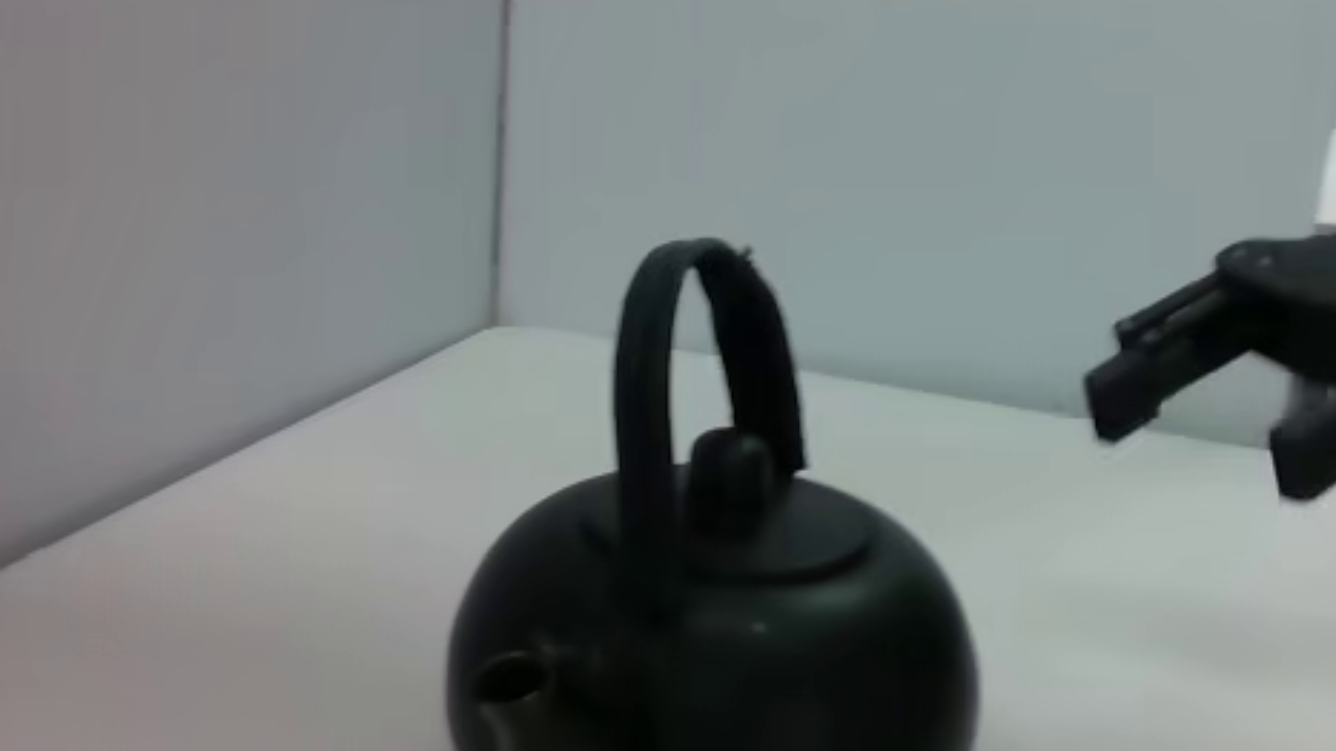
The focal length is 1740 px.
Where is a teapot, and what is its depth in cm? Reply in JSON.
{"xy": [715, 686], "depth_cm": 38.3}
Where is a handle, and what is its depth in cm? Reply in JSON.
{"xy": [749, 319], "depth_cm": 45.6}
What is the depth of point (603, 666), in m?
0.38
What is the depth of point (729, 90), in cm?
84.3
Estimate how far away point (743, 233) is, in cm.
86.1
